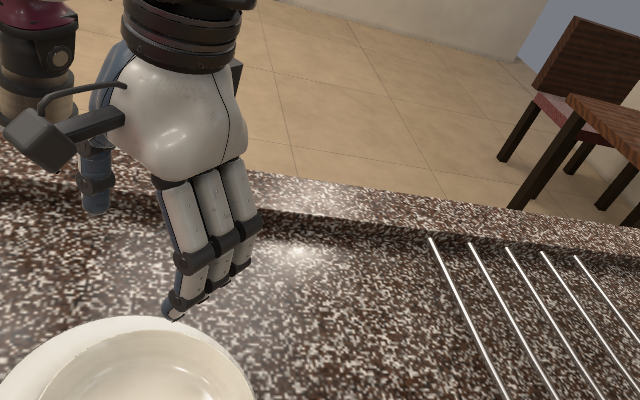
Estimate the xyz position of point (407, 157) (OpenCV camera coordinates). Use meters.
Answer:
(0.541, -0.263, 3.122)

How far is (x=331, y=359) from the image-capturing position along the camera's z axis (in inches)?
25.59

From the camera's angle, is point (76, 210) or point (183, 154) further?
point (76, 210)

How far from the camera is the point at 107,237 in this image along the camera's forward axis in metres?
0.69

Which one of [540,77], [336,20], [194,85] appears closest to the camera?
[194,85]

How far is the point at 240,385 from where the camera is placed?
0.53 metres

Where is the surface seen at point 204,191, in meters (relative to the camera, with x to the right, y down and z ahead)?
(-0.068, -0.005, 0.297)

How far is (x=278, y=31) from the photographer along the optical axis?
4.10 meters

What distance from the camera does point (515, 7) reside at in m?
5.16

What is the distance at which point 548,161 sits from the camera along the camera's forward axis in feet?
8.85

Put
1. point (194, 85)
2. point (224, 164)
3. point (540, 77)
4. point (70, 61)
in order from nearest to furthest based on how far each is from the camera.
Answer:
point (194, 85), point (224, 164), point (70, 61), point (540, 77)

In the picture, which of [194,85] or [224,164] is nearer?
[194,85]

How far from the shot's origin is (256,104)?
3.04m

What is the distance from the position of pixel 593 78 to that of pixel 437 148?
1.07 m

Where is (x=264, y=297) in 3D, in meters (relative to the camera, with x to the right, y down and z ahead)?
(-0.076, 0.134, 0.695)

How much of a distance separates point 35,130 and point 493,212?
0.92 meters

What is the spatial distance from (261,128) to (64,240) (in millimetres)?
2224

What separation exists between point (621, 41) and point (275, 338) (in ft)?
10.87

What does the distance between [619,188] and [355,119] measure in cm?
177.8

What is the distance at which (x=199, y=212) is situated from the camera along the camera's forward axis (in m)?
0.29

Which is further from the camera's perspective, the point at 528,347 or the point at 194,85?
the point at 528,347

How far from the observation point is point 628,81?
130.21 inches

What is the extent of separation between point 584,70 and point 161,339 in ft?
11.05
